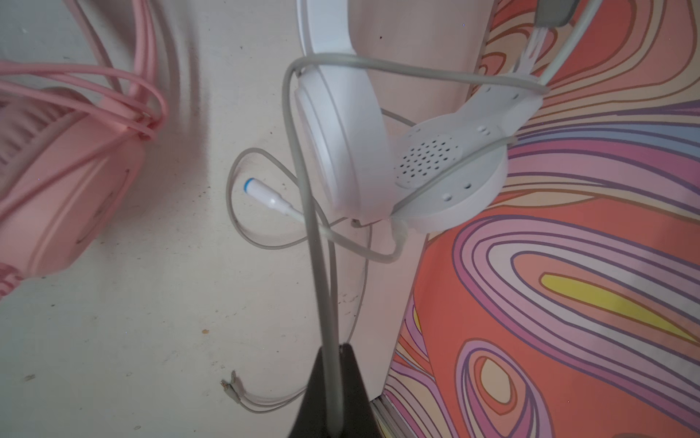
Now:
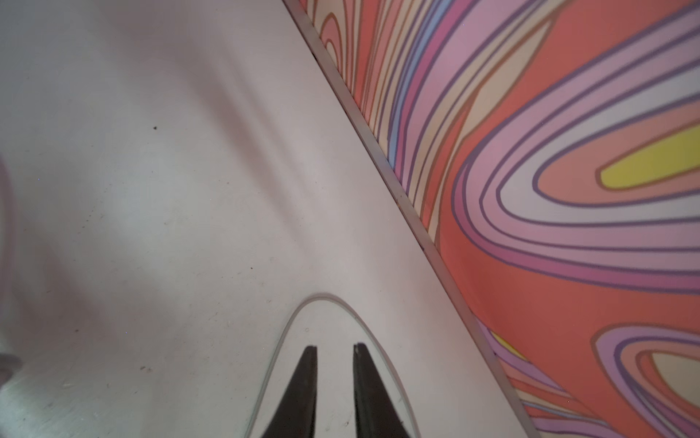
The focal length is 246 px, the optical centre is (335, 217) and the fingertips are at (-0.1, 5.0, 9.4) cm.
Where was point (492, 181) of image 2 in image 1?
[496, 237]
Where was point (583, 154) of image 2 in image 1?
[547, 262]
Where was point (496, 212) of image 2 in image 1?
[481, 253]
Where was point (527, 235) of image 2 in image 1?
[484, 275]
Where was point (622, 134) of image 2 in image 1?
[573, 268]
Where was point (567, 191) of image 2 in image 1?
[523, 270]
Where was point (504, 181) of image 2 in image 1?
[501, 242]
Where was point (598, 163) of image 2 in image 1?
[549, 270]
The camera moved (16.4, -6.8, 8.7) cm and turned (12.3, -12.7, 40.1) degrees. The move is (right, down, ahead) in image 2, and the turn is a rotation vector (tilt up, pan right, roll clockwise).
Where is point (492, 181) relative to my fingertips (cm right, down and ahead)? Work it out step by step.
Same point in image 1: (496, 237)
Lens distortion: small
Without the rotation = (496, 237) rotated by (-12.3, 12.7, -40.1) degrees = (569, 145)
Disparity in x = 569 − 492 = 77 px
Pixels from centre = 569 − 335 = 234 px
Depth = (focal length × move right − pixels from centre × move ahead) / disparity = (246 × 16.4 − 234 × 8.7) / 77 = (4034.4 − 2035.8) / 77 = 1998.6 / 77 = 26.0 cm
Right of the camera ≈ 16.7 cm
Down from the camera ≈ -3.6 cm
Offset = (right, down, depth) − fingertips = (16.7, -3.6, 26.0) − (-0.1, 5.0, 9.4) = (16.8, -8.6, 16.6) cm
Between the fingers? no
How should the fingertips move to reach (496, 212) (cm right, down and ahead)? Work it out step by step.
Same point in image 1: (481, 253)
Lens distortion: small
Without the rotation = (481, 253) rotated by (-12.3, 12.7, -40.1) degrees = (570, 170)
Disparity in x = 570 − 496 = 74 px
Pixels from centre = 570 − 335 = 235 px
Depth = (focal length × move right − pixels from centre × move ahead) / disparity = (246 × 16.4 − 235 × 8.7) / 74 = (4034.4 − 2044.5) / 74 = 1989.9 / 74 = 26.9 cm
Right of the camera = (x − centre x) × depth / focal length = (496 − 335) × 26.9 / 246 = 17.6 cm
Down from the camera = (y − centre y) × depth / focal length = (212 − 217) × 26.9 / 246 = -0.5 cm
Offset = (right, down, depth) − fingertips = (17.6, -0.5, 26.9) − (-0.1, 5.0, 9.4) = (17.7, -5.5, 17.5) cm
Between the fingers? no
